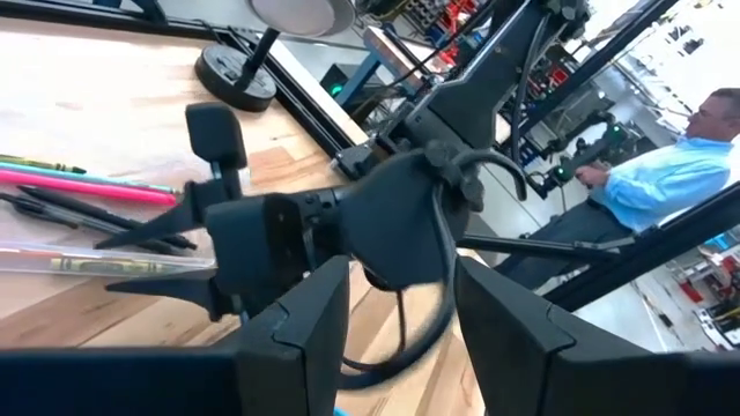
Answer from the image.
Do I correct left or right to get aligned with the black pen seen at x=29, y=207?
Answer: Confirmed: left.
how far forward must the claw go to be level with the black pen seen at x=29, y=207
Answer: The black pen seen at x=29, y=207 is 182 millimeters ahead.
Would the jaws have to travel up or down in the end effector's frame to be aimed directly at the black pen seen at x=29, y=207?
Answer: Move the gripper down.
